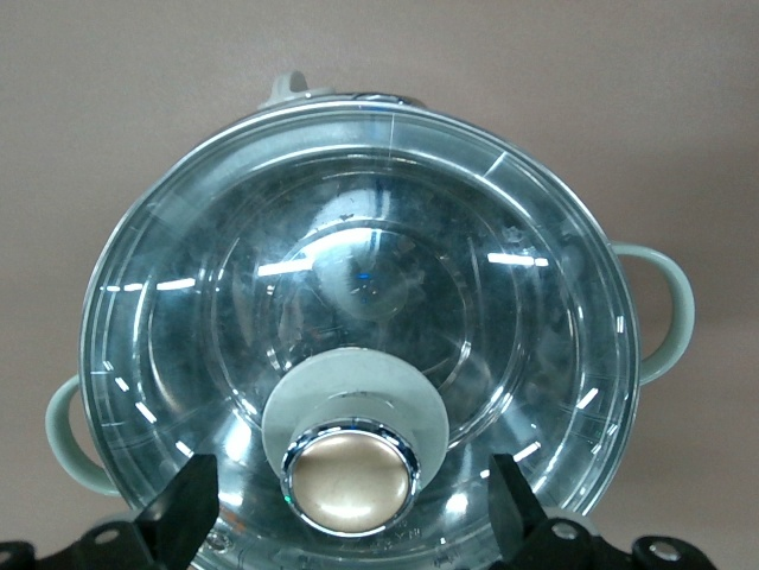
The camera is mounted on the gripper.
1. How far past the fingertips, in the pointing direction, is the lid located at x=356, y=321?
0.030 m
